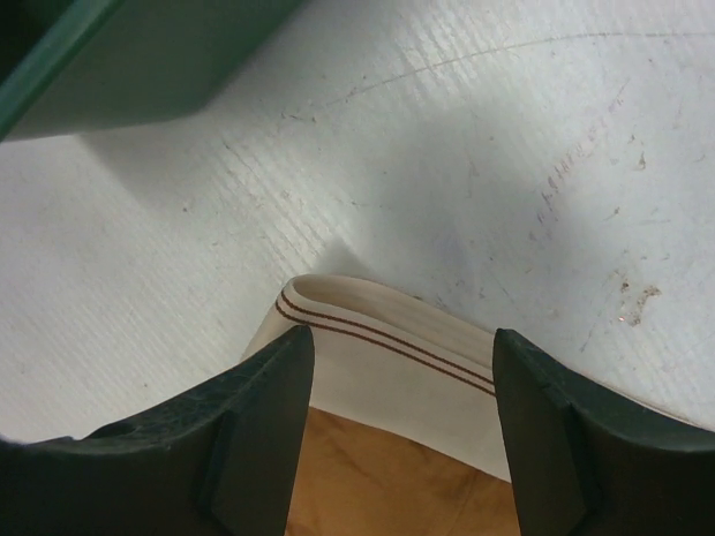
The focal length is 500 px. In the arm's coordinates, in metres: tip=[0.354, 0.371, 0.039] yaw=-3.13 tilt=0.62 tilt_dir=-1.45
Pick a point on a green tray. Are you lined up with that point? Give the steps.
Green tray: at (46, 68)
Going straight down, the gripper lands at: (406, 314)
Offset right in the picture ≈ -0.049 m
Offset up in the picture ≈ 0.067 m
Picture right, in the arm's axes = (cos(yaw), sin(yaw)) = (cos(-3.13), sin(-3.13)) = (-1.000, -0.012)
Picture up, in the arm's axes = (-sin(yaw), cos(yaw)) = (0.012, -1.000)
Move = offset right × picture right + offset up × picture up = -0.049 × (-1.000, -0.012) + 0.067 × (0.012, -1.000) = (0.050, -0.066) m
Target = tip + move = (0.354, 0.371) + (0.050, -0.066) = (0.404, 0.305) m
Length of the move = √(0.050² + (-0.066)²) = 0.083 m
Lined up (within 0.02 m)? 0.083 ≥ 0.02, so no
